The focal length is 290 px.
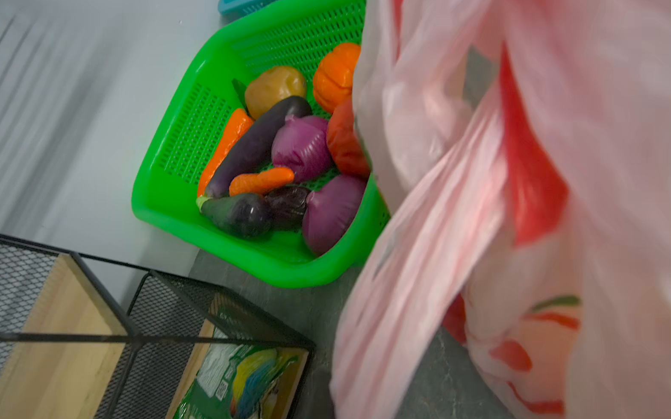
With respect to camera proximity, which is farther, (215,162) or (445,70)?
(215,162)

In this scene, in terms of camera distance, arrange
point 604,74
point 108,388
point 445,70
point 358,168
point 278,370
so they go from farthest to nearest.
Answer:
point 358,168
point 278,370
point 108,388
point 445,70
point 604,74

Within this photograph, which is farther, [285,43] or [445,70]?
[285,43]

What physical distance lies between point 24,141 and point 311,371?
37.8cm

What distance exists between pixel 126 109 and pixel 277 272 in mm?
336

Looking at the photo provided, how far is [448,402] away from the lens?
196 mm

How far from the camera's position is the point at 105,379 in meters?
0.14

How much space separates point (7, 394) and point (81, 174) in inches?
9.32

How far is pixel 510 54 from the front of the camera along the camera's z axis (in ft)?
0.20

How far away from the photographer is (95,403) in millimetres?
136

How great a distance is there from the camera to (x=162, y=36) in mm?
396

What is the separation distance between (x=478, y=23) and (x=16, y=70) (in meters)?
0.44

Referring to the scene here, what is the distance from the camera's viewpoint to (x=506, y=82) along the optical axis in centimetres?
6.3

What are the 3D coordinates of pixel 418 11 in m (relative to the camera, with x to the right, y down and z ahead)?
(0.023, -0.052, 0.084)

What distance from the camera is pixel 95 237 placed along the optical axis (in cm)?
36.1

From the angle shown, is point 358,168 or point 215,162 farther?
point 215,162

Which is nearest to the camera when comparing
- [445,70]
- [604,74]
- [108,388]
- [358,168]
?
[604,74]

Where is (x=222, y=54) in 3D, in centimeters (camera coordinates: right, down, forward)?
(-16.2, -20.5, 41.9)

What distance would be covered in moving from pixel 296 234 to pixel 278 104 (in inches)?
5.78

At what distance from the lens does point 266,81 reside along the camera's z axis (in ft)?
1.20

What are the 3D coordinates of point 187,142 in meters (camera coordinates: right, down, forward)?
(-0.215, -0.090, 0.420)

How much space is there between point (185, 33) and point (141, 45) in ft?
0.21

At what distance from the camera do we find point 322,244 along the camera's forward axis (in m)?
0.23
